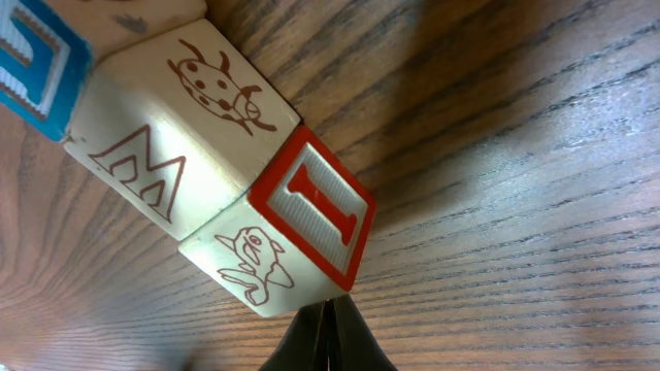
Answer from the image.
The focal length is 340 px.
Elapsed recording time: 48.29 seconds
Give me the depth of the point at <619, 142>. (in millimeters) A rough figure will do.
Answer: approximately 63 mm
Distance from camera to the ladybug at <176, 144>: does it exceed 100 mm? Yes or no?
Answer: no
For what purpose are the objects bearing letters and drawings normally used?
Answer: They are normally used as toys for stacking and for learning letters.
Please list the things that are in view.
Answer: Alphabet blocks, a wood-grain surface, dark gripper tip
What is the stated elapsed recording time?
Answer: The stated elapsed recording time is 48.29 seconds.
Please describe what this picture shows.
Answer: The picture shows pale toy blocks with letters and animal drawings on a brown wood-grain surface, with a dark gripper tip at the bottom edge.
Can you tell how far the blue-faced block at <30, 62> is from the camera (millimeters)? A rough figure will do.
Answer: approximately 53 mm
